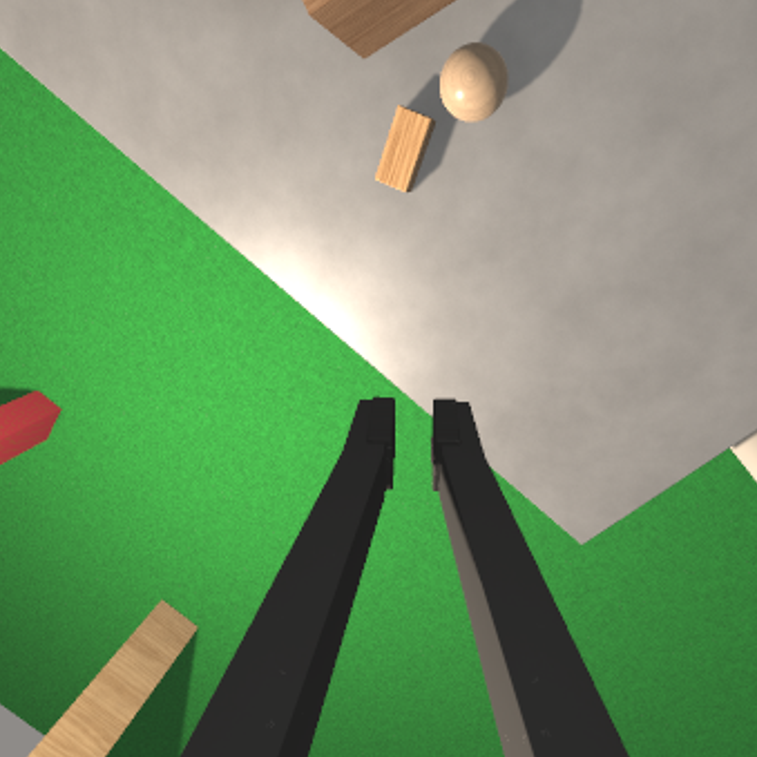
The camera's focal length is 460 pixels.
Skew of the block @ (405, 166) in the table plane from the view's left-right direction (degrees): 71 degrees
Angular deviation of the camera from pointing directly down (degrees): 28 degrees
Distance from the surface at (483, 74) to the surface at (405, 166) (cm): 10 cm
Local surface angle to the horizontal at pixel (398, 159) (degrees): 0 degrees
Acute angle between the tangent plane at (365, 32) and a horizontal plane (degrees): 90 degrees
